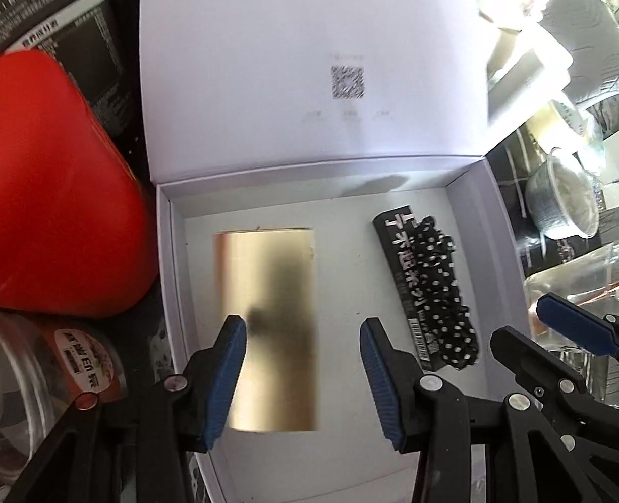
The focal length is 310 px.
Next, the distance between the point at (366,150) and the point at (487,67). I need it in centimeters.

15.8 cm

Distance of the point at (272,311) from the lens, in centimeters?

15.3 cm

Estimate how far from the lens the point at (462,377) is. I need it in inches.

8.3 in

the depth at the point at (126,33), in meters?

0.125 m

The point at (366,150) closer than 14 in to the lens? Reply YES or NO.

YES

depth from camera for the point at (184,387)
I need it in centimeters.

7.2 cm

